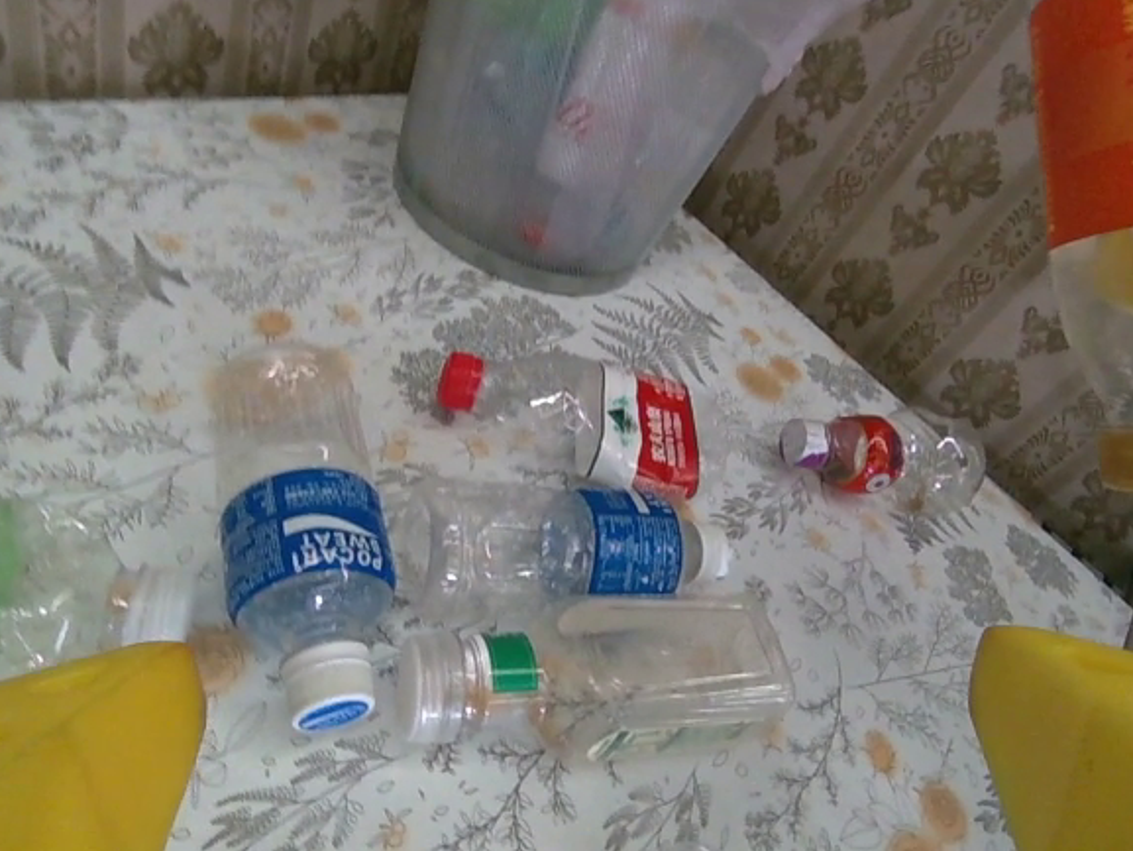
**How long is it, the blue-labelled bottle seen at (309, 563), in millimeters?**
It comes to about 159 millimeters.

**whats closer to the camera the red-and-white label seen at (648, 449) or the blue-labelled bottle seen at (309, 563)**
The blue-labelled bottle is nearer.

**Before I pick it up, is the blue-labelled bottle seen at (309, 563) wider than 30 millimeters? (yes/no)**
Yes

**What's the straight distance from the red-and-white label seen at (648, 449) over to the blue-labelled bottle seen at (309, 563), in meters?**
Straight line: 0.211 meters.

